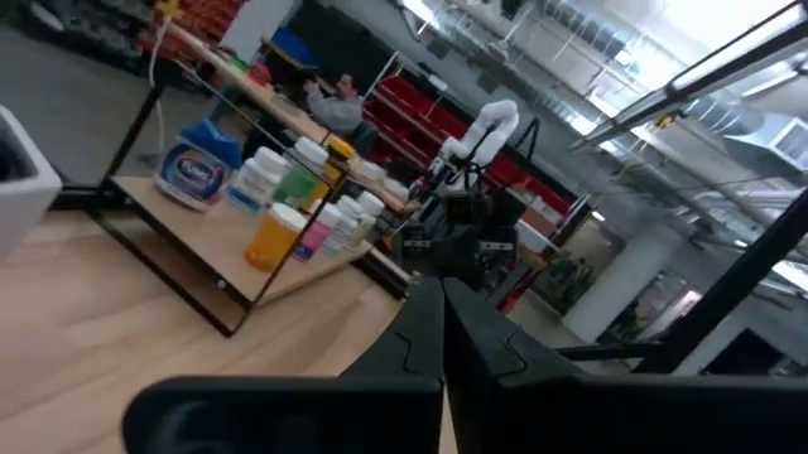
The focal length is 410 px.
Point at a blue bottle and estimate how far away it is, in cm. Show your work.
Location: (197, 168)
Edge pixels: (178, 201), (220, 133)
Size in the image = √((220 - 178)² + (201 - 133)²) = 80 px
True size ≈ 8.8 cm
Distance from the camera = focal length · true size / size in the image = 410 · 8.8 / 80 = 45.1 cm
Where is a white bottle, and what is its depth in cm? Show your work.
Location: (261, 172)
Edge pixels: (242, 208), (272, 151)
Size in the image = √((272 - 242)² + (208 - 151)²) = 64 px
True size ≈ 8.6 cm
Distance from the camera = focal length · true size / size in the image = 410 · 8.6 / 64 = 55.1 cm
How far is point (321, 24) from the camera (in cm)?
435.0
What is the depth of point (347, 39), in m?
4.363
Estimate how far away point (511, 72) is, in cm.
452.3
